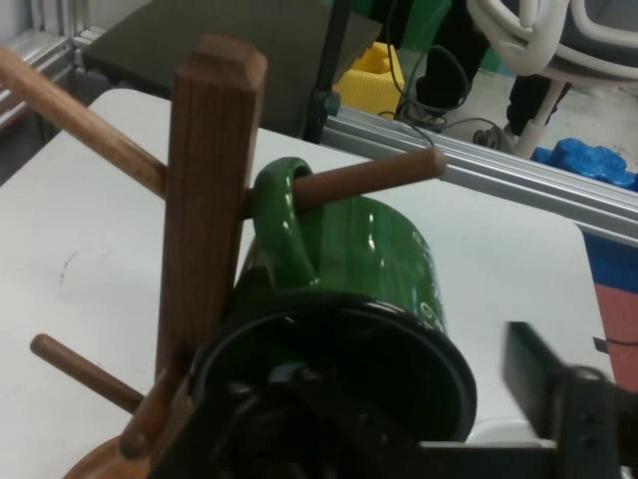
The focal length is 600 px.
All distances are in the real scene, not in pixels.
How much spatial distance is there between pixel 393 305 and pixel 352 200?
2.09 inches

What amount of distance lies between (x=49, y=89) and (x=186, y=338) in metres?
0.095

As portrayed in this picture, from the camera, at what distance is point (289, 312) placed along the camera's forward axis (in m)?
0.172

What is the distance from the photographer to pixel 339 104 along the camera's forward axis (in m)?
0.782

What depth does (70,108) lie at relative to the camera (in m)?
0.176

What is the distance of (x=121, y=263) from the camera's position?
533 mm

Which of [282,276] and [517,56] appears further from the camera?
[517,56]

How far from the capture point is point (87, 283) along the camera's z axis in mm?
509

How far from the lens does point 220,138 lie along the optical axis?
0.165 meters

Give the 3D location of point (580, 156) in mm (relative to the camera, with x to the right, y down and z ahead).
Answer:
(430, -136, 1002)

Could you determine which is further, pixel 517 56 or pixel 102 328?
pixel 517 56

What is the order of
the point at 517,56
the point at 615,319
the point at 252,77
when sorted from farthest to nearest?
the point at 517,56 > the point at 615,319 > the point at 252,77

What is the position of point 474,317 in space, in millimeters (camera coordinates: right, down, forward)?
(146, 75, 573)

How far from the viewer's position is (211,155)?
0.169m

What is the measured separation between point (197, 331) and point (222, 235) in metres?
0.046

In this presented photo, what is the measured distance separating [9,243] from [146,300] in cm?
13.1

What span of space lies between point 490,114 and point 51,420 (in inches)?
84.79

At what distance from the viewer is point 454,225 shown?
67.8cm

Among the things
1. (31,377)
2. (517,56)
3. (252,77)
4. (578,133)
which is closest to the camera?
(252,77)

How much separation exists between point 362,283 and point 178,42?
0.822m

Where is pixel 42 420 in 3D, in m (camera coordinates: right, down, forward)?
(-0.188, 0.123, 0.412)

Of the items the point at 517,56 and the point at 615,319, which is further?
the point at 517,56

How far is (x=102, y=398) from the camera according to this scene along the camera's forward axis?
1.421 ft
